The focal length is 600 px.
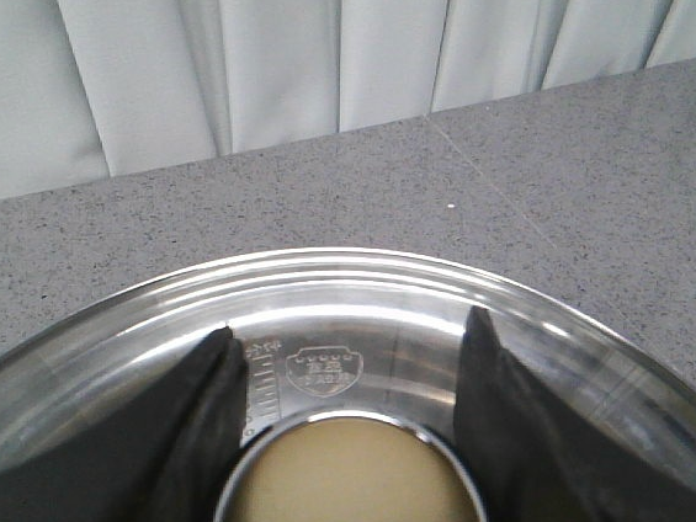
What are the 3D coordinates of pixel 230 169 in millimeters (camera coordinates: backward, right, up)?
(-480, -93, 73)

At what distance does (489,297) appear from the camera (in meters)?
0.202

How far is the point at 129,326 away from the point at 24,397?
34 millimetres

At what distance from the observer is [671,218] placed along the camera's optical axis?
1.483 feet

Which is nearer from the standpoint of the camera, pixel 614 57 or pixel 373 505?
pixel 373 505

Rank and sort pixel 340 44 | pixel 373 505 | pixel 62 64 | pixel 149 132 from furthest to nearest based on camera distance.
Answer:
pixel 340 44 → pixel 149 132 → pixel 62 64 → pixel 373 505

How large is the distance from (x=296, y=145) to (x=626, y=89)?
34.6 centimetres

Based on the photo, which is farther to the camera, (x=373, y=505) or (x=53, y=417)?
(x=53, y=417)

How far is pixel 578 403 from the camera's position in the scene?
182 millimetres

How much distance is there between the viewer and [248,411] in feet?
0.694

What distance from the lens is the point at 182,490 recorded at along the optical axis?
0.279 ft

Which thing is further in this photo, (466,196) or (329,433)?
(466,196)

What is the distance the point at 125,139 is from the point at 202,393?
39.3cm

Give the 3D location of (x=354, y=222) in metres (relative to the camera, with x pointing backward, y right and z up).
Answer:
(-0.438, 0.004, 0.028)

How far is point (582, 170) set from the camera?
0.496 meters

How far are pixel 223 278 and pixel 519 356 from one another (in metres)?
0.099

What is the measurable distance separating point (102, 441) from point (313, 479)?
3.3 centimetres

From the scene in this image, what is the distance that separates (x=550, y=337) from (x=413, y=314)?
44 millimetres

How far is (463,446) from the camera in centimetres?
11.7

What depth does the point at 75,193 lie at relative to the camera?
17.71 inches

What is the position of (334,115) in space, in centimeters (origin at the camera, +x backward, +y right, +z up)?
(-52.0, -1.2, 12.6)

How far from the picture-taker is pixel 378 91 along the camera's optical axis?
0.515 m

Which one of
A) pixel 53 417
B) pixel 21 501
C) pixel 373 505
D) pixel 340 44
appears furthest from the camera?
pixel 340 44
